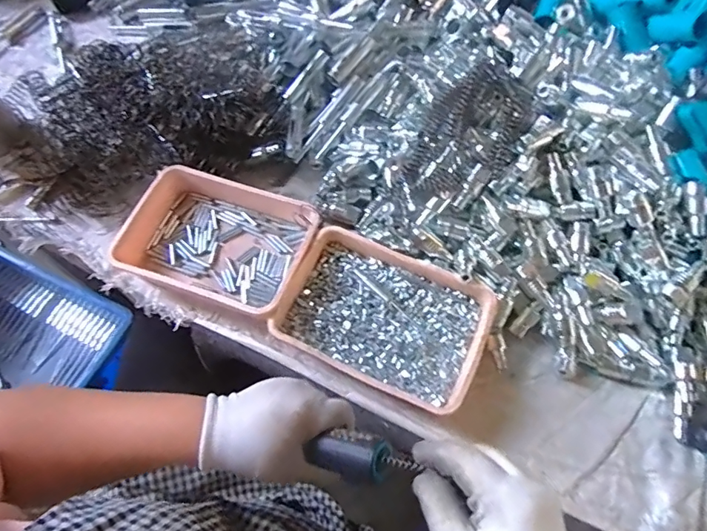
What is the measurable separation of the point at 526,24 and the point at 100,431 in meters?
0.615

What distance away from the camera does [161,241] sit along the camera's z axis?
1.821ft

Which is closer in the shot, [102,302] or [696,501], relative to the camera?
[696,501]

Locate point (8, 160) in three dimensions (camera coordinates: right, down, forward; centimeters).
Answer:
(-44.0, -13.4, 60.5)

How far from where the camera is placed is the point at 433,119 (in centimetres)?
52.6

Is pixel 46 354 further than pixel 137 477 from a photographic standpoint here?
Yes

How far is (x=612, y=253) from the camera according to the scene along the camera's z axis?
0.490 meters

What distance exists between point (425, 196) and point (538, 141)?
0.414 ft

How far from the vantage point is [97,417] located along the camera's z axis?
39.2 centimetres

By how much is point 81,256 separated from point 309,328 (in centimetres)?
28.6

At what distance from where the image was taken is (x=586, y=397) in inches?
18.63

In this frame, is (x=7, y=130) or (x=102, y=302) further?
(x=102, y=302)

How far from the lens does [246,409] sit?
38.8 cm

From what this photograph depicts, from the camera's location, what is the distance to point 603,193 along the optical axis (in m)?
0.474

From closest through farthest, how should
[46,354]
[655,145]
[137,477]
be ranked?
[137,477] → [655,145] → [46,354]

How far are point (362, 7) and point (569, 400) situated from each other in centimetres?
52.8

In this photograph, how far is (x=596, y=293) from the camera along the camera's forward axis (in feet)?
1.617

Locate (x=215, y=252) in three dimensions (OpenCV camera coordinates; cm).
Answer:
(-15.8, -1.5, 54.2)

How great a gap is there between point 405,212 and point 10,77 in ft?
2.003

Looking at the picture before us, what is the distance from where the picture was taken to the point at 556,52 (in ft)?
1.733

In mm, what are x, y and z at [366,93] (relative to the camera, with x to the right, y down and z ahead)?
(16, -213, 590)

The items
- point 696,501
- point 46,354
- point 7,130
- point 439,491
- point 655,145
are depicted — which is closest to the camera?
point 439,491

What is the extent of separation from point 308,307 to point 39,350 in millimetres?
609
